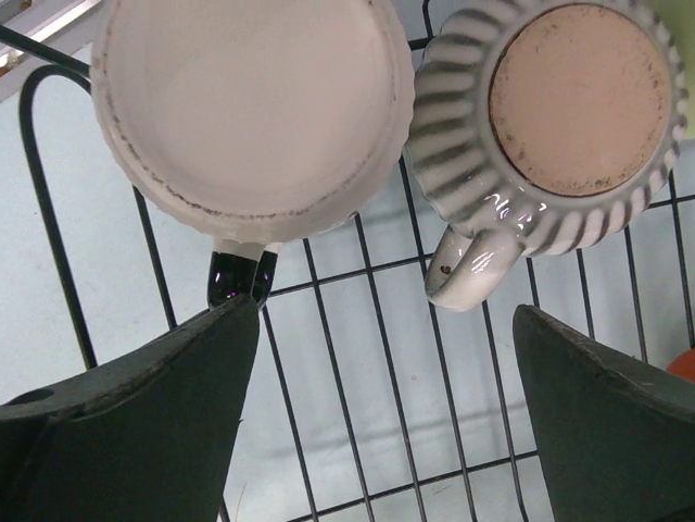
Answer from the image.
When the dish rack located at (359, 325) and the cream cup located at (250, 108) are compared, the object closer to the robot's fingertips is the cream cup.
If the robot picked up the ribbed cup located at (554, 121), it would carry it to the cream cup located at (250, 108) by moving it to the left in the frame.
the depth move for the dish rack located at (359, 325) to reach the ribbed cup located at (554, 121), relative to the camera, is closer
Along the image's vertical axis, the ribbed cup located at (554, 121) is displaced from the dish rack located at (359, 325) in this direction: up.
